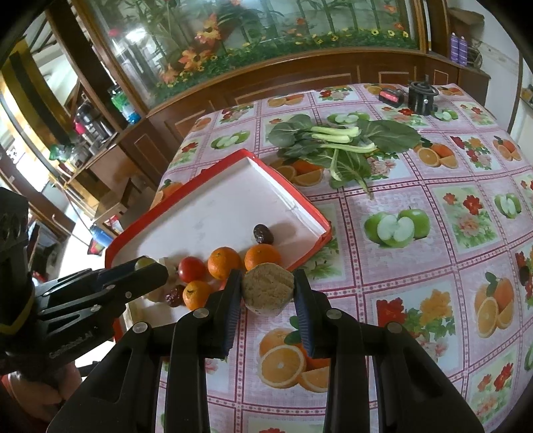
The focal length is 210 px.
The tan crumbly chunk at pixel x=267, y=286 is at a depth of 104 mm.
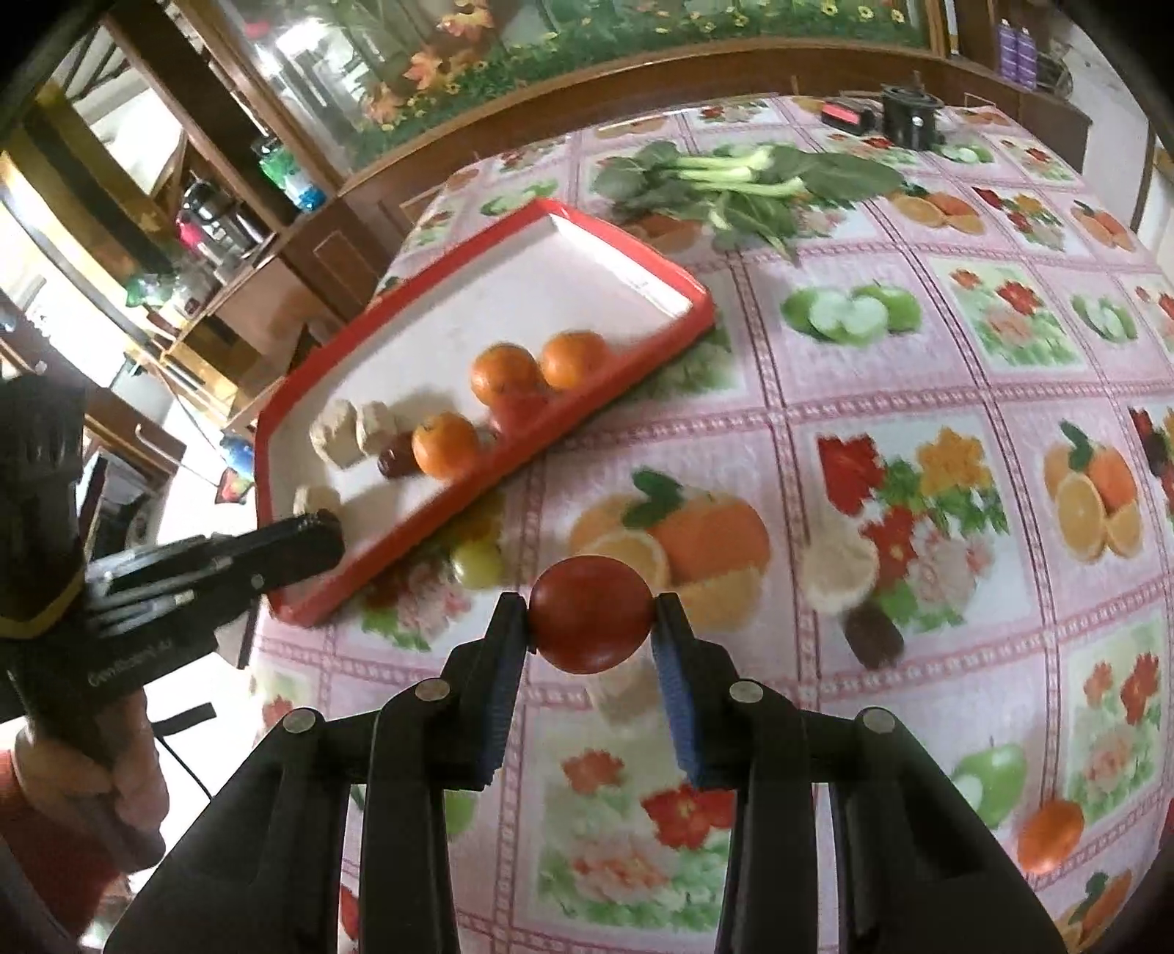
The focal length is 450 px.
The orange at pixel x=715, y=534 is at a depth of 183 mm.
